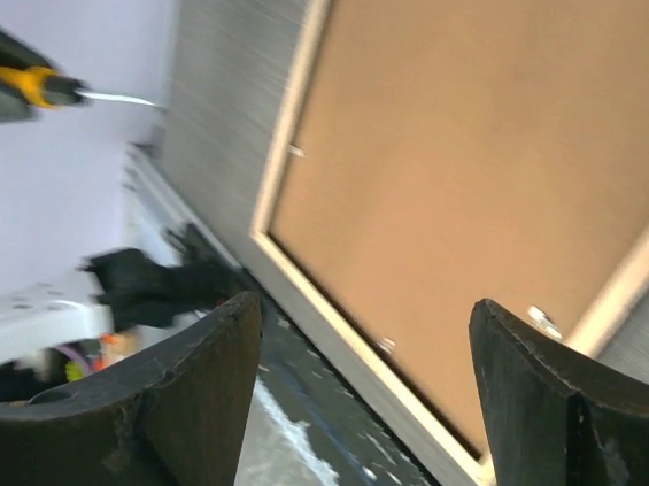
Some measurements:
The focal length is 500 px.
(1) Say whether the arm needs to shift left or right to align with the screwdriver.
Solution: Left
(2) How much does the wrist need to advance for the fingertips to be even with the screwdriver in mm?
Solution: 128 millimeters
